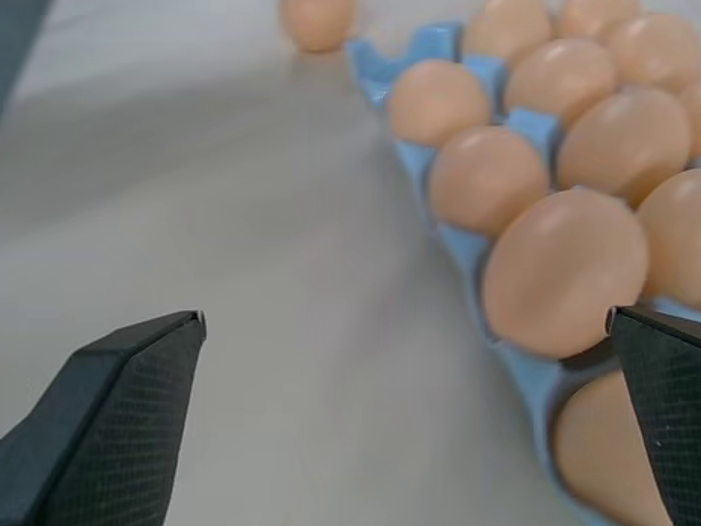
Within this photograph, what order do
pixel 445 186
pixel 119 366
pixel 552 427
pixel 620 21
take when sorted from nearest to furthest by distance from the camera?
pixel 119 366 → pixel 552 427 → pixel 445 186 → pixel 620 21

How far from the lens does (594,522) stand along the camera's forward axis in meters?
0.138

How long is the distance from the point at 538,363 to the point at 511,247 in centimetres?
3.5

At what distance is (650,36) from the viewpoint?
24.6 centimetres

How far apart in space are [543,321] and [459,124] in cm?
9.2

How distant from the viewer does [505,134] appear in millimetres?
199

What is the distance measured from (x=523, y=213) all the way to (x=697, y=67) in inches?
5.25

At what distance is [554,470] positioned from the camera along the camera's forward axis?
0.489ft

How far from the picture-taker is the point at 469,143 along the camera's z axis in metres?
0.199

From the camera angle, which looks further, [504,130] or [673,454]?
[504,130]

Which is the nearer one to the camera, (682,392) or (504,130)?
(682,392)

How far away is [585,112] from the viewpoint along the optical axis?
0.229m

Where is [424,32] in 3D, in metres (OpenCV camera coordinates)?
(0.035, -0.110, 0.284)

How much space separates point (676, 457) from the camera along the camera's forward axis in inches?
3.10

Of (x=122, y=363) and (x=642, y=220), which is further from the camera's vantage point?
(x=642, y=220)

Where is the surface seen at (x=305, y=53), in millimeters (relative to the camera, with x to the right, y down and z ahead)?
(-25, -115, 331)

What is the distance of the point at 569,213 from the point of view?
0.168 metres

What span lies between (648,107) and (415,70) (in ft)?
0.286

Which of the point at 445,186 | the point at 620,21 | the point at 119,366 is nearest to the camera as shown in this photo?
the point at 119,366

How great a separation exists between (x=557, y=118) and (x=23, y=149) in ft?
0.777

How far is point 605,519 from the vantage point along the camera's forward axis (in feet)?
0.453

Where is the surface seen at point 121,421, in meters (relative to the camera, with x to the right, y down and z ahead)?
(-0.027, 0.019, 0.070)

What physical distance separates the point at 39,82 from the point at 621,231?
0.982 feet
